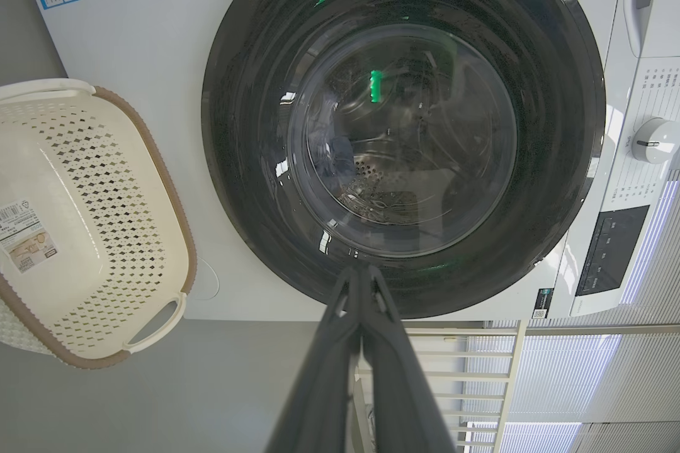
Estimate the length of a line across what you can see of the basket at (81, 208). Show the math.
Actual span ≈ 29.1 cm
Edge pixels: (81, 82), (81, 367)
Span in pixels = 367 - 82 = 285 px
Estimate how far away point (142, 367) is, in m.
0.522
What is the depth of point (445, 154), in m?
0.414
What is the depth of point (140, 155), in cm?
40.2
